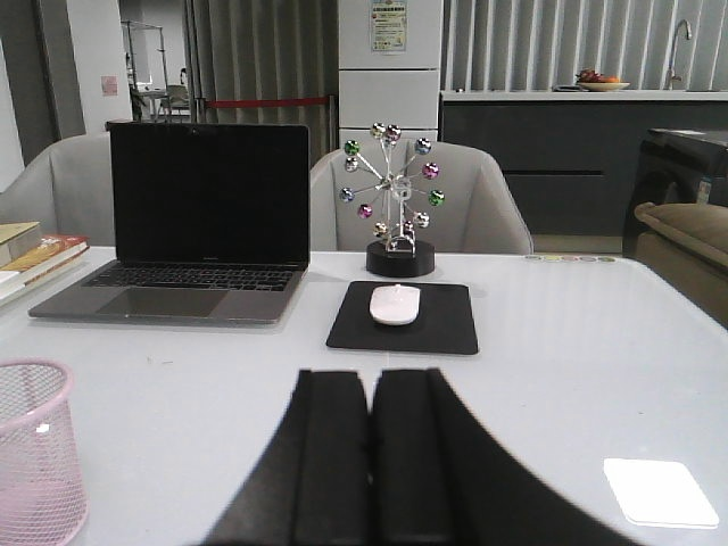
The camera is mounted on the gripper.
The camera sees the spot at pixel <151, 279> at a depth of 79.5 centimetres.
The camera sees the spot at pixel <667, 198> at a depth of 198.4 centimetres.
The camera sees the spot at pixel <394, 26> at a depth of 324.4 centimetres.
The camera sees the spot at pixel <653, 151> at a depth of 217.8 centimetres.
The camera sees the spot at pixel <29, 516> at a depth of 32.9 centimetres.
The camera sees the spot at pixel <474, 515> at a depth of 7.4 centimetres.
